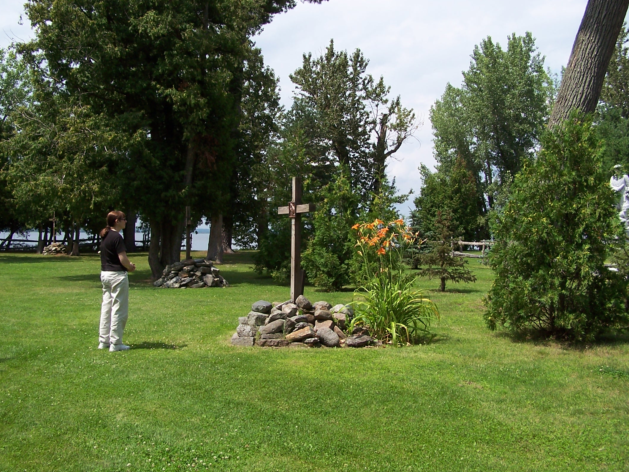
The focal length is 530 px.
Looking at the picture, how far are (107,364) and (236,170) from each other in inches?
769

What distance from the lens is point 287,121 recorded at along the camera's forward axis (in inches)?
1337

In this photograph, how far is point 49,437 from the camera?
171 inches

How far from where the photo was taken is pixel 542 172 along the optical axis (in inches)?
307

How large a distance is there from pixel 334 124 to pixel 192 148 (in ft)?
50.6

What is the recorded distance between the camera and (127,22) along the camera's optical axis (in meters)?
17.8

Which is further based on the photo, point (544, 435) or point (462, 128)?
point (462, 128)

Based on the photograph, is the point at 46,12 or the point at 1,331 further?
the point at 46,12

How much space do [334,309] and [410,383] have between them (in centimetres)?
302

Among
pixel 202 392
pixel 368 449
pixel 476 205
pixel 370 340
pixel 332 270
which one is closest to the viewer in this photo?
pixel 368 449

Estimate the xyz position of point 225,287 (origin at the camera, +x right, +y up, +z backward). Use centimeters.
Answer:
(-288, -166, -1692)

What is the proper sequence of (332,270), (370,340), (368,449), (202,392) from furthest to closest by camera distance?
(332,270) > (370,340) > (202,392) > (368,449)

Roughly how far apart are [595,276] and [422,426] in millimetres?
4351

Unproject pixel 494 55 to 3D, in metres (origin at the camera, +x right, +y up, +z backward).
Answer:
(12.58, 12.62, -37.13)

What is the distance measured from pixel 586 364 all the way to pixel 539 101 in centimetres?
3431

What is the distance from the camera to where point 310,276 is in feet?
53.8

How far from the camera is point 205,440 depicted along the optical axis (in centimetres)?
430

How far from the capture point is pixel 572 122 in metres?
7.78

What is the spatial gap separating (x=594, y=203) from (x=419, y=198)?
948 inches

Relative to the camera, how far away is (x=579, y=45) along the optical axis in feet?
31.2

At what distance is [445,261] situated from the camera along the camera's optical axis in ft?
50.0

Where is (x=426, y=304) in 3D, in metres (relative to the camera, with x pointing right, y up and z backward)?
(1.95, -1.19, -9.17)

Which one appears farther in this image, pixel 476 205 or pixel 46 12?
pixel 476 205
